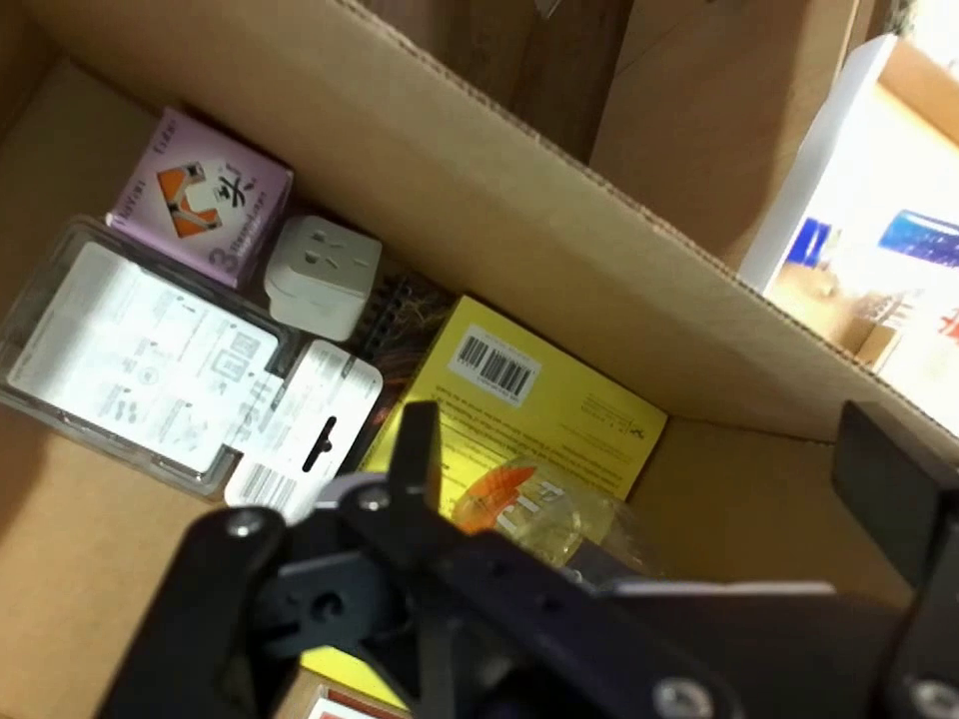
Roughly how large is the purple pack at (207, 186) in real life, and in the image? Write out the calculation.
True span ≈ 6.1 cm
Edges: (171, 257), (232, 140)
Apparent span = √((232 − 171)² + (257 − 140)²) = 132 px
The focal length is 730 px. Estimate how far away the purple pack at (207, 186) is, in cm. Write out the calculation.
Distance = focal length × true span / apparent span = 730 × 6.1 / 132 = 33.7 cm
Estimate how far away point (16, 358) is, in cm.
35.4
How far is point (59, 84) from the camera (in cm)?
37.3
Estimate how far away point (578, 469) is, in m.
0.411
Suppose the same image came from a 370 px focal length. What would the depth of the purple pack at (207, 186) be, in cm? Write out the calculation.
Distance = focal length × true span / apparent span = 370 × 6.1 / 132 = 17.1 cm
